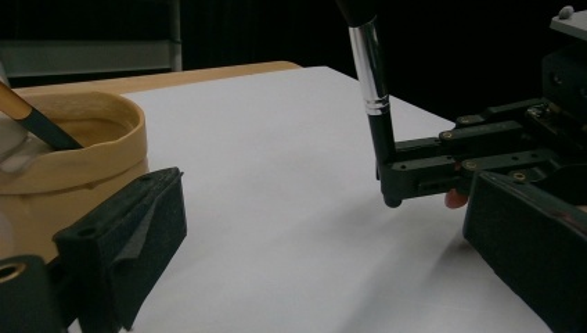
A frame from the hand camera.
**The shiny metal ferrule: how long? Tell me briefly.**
4.3 cm, roughly.

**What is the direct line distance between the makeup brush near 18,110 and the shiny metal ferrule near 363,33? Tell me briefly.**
Roughly 13.3 cm in a straight line.

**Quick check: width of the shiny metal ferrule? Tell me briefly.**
1.1 cm

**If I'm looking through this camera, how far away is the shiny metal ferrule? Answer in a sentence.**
It's roughly 12.9 cm from the lens.

